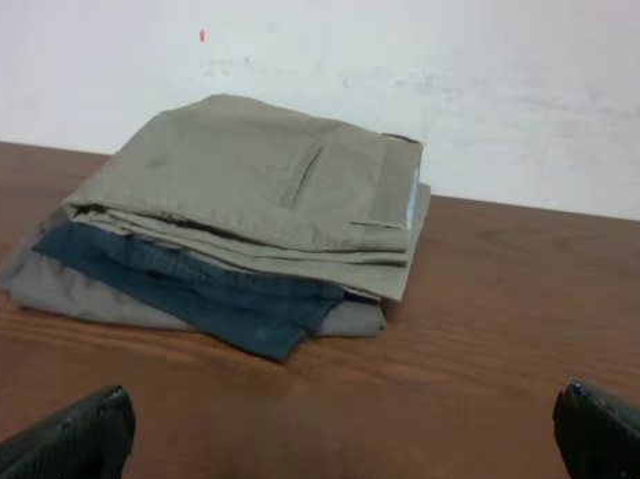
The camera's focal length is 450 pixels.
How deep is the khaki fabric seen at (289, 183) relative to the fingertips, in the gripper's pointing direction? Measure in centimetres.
around 33.3cm
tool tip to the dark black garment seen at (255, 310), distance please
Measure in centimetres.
around 25.1cm
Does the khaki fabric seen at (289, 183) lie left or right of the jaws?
left
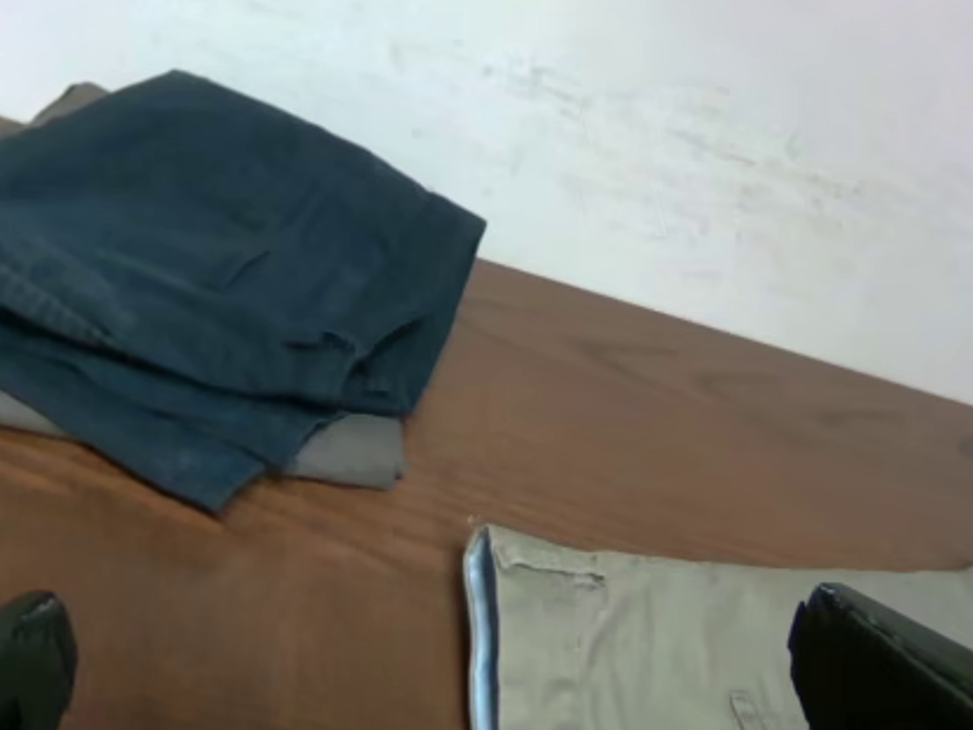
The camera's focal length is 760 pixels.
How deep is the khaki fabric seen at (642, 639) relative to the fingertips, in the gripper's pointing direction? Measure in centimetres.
around 16.5cm
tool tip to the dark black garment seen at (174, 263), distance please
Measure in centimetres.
around 33.9cm
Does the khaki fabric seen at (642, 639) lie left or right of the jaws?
right
